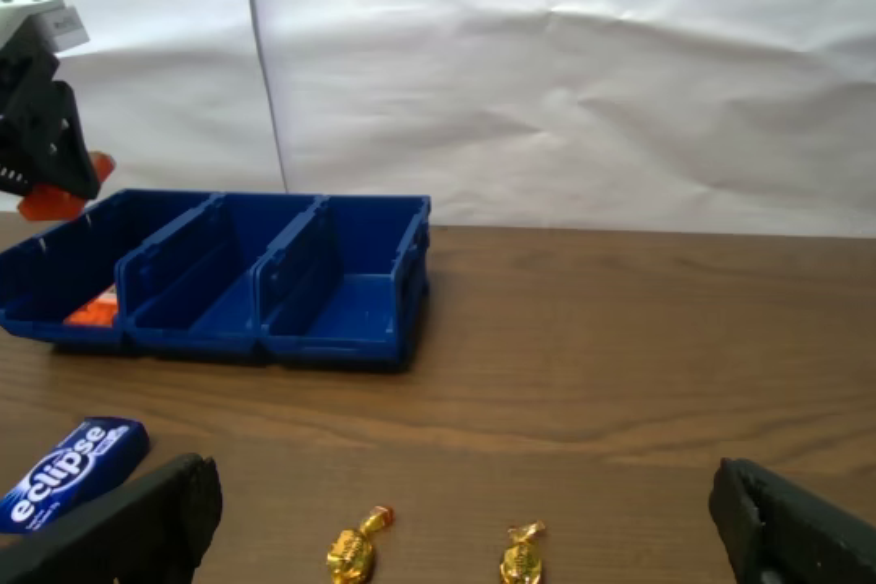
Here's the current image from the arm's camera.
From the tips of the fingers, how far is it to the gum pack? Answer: ~284 mm
